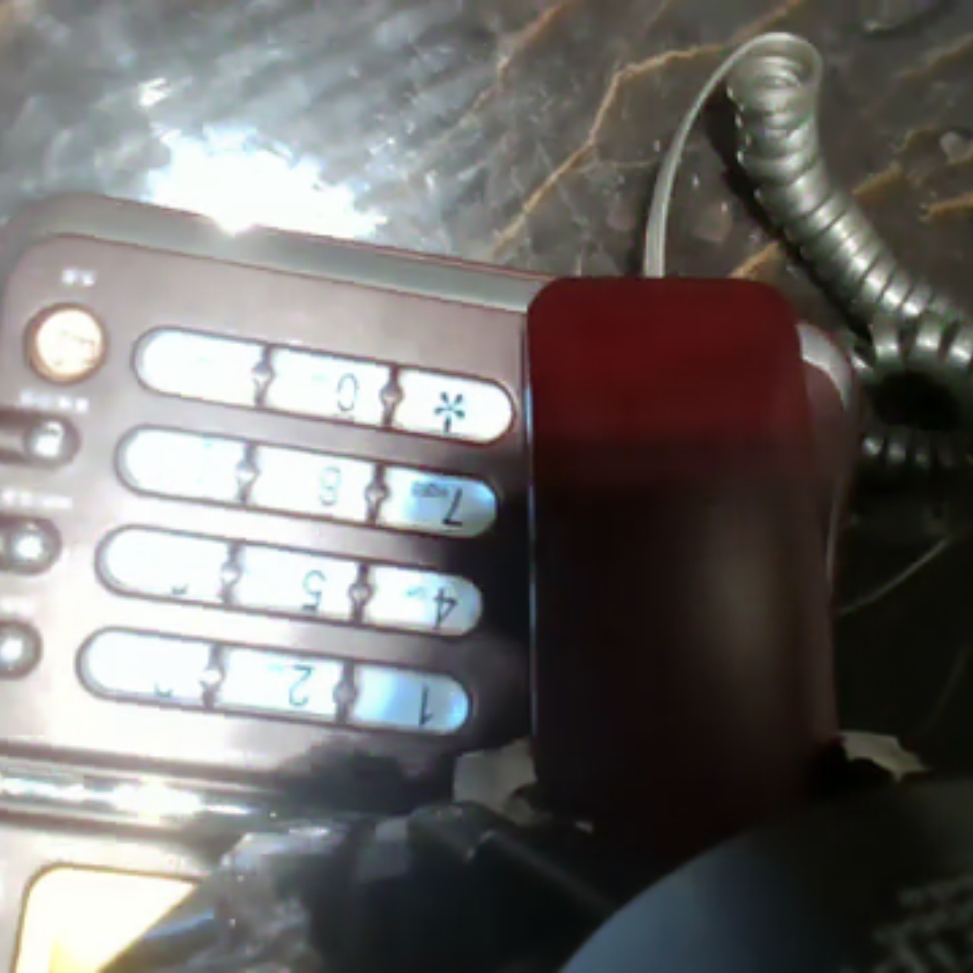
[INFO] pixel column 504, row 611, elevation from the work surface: 38 millimetres.
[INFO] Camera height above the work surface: 253 millimetres.
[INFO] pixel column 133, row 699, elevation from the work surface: 44 millimetres.
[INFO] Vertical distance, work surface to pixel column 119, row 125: 0 millimetres.
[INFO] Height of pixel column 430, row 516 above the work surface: 35 millimetres.
